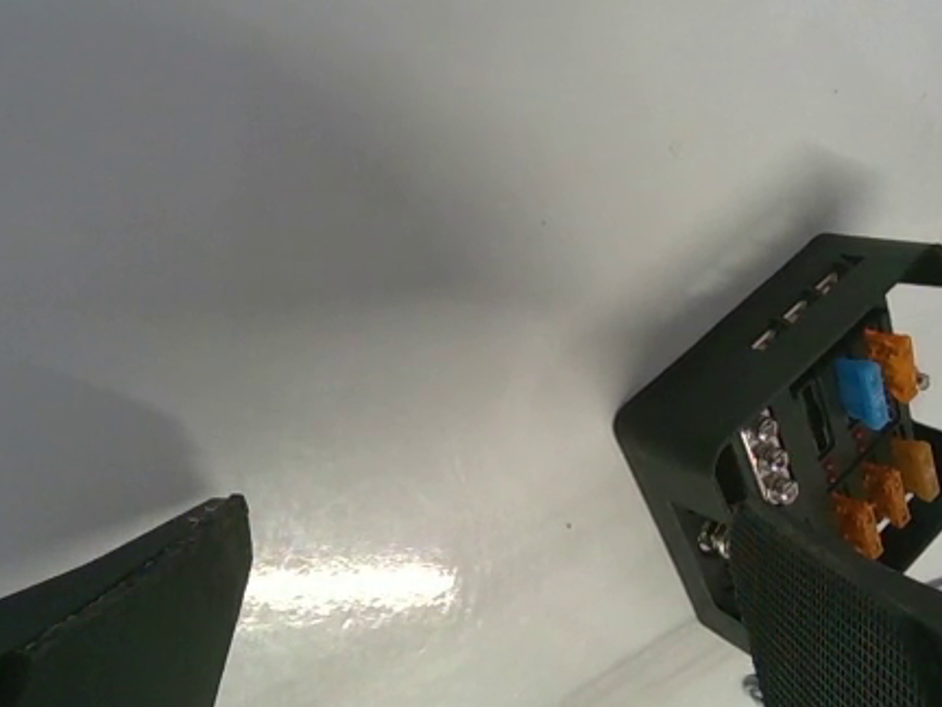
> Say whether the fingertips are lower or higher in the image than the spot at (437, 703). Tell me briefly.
In the image, the fingertips appear higher than the spot at (437, 703).
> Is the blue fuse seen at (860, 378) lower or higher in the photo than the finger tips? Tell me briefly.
In the photo, the blue fuse seen at (860, 378) appears higher than the finger tips.
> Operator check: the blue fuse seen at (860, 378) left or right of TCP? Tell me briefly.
right
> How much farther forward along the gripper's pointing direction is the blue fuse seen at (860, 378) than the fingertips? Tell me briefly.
5.3 cm more.
